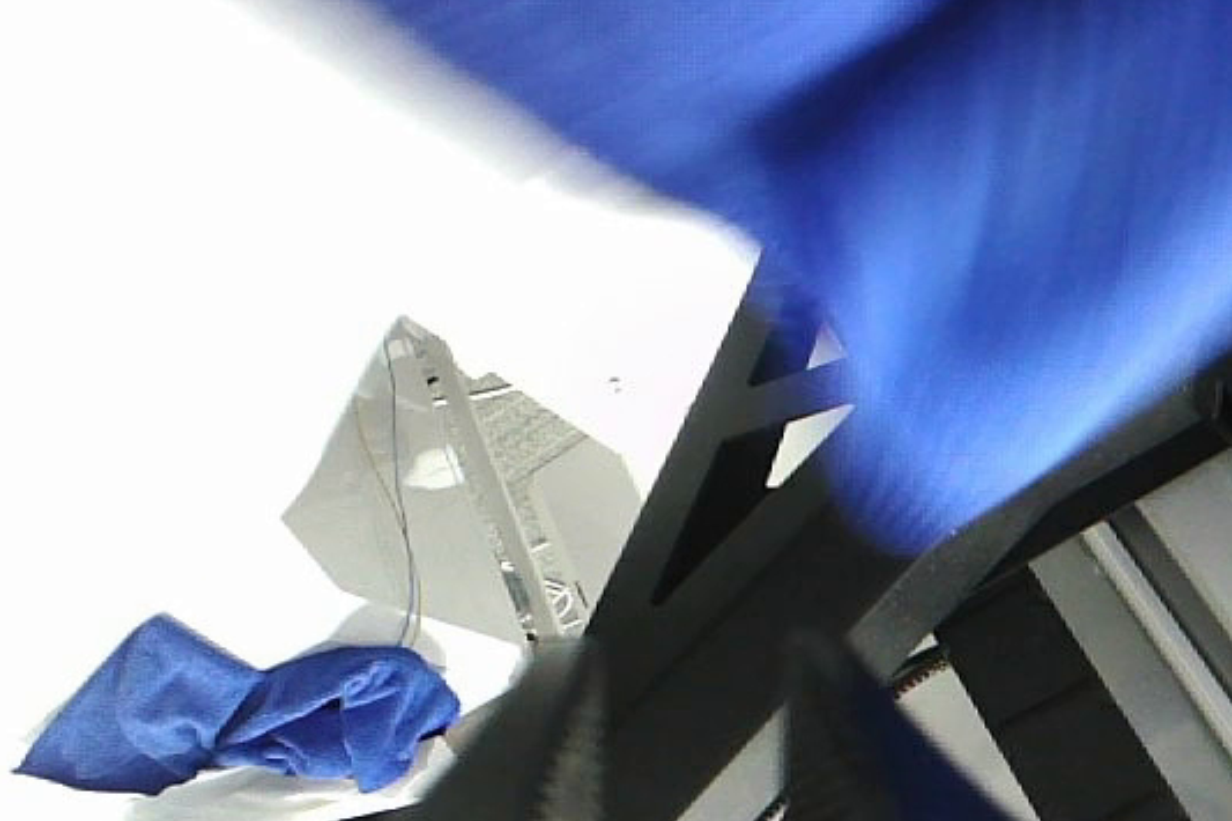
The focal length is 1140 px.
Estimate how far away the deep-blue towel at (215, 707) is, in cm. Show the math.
Real span ≈ 24.6 cm
Edge pixels: (69, 699), (453, 721)
Span in the image = sqrt((453 - 69)^2 + (721 - 699)^2) = 385 px
Depth = focal length * real span / span in the image = 1140 * 24.6 / 385 = 72.8 cm
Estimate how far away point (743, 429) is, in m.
0.318
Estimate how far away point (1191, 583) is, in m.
0.374
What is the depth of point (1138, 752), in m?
0.323
